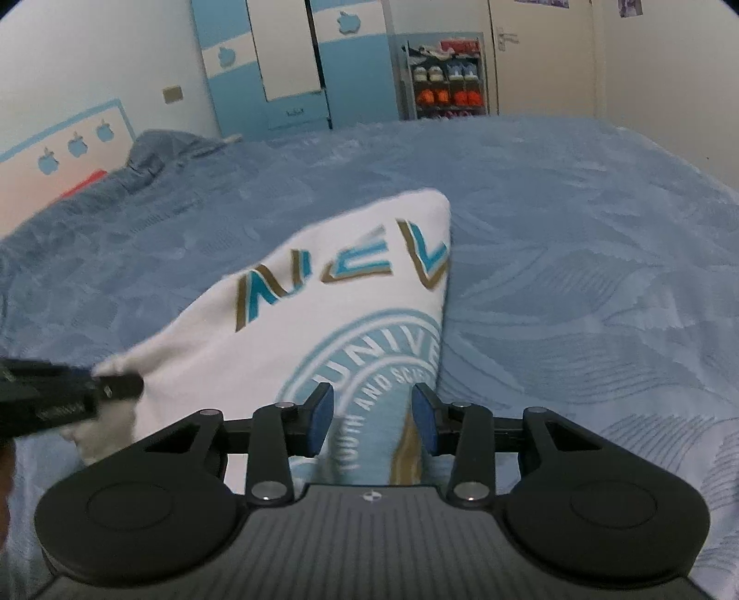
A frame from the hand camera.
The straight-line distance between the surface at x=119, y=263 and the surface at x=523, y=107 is 2.5 meters.
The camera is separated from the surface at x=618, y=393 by 0.2 meters.
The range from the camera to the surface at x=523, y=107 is 1.9 meters.
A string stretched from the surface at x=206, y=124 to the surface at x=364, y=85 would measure 1.0 meters.
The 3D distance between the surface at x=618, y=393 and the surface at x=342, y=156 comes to 0.8 meters.
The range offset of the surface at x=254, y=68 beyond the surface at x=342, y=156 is 0.8 meters.
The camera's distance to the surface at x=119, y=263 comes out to 0.5 meters.
